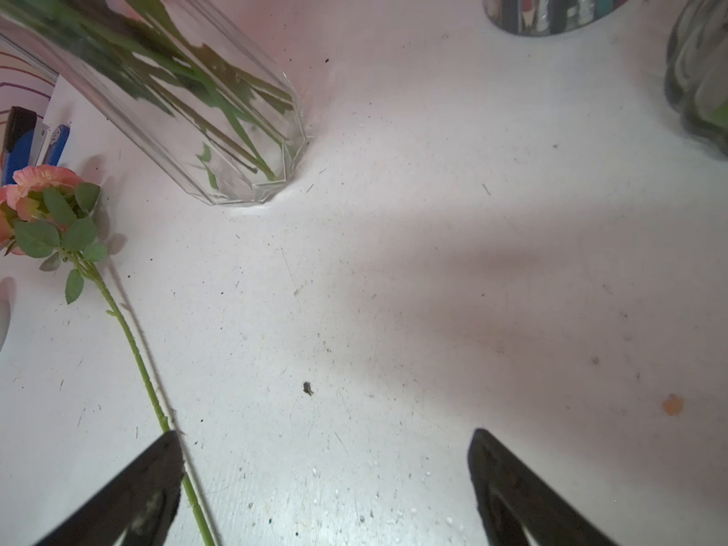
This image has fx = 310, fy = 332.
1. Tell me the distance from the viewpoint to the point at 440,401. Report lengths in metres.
~0.17 m.
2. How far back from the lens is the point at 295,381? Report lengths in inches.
~8 in.
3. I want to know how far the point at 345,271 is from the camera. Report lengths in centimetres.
~20 cm.
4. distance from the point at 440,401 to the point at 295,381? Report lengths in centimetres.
~9 cm.
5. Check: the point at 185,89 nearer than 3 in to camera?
Nope.
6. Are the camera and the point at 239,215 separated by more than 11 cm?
Yep.
